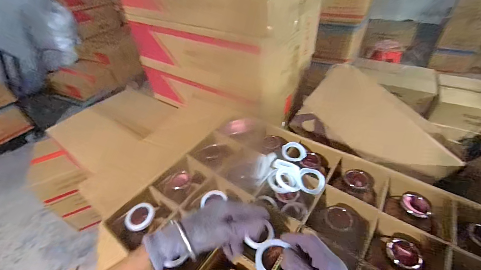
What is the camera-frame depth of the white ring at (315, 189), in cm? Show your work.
Edge pixels: (312, 168), (312, 194)
Physical size across the line of sight ≈ 5.8 cm
Size in pixels = 194 - 168 = 26 px
Focal length ≈ 220 px
Distance = focal length * physical size / size in pixels = 220 * 5.8 / 26 = 49.1 cm
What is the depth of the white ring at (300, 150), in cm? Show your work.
Edge pixels: (281, 151), (306, 151)
Physical size across the line of sight ≈ 6.7 cm
Size in pixels = 306 - 281 = 25 px
Distance = focal length * physical size / size in pixels = 220 * 6.7 / 25 = 59.0 cm
